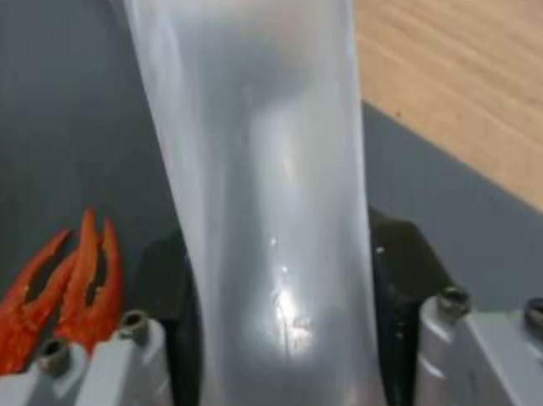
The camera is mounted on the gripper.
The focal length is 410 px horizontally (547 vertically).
1. how far the surface at (436, 284) from the surface at (51, 168)
I need it in centimetres.
Approx. 14.4 centimetres.
2. Which sits closer to the camera, the surface at (465, 169) or the surface at (178, 322), in this frame?
The surface at (178, 322).
3. Judging by depth only, is the surface at (51, 168) nearer to the viewer than the surface at (183, 392)? Write 1 for yes and 0 for no.
0
4. Tell me the distance from the viewpoint to the surface at (91, 401). I need it in centimetres.
Approx. 6.7 centimetres.
5. The surface at (414, 263) is how far from the camera (centimetres)?
Approx. 9.9 centimetres.
6. How much distance lies between the surface at (183, 392) and the surface at (91, 401), point to point (centimetres)?
Approx. 2.8 centimetres.
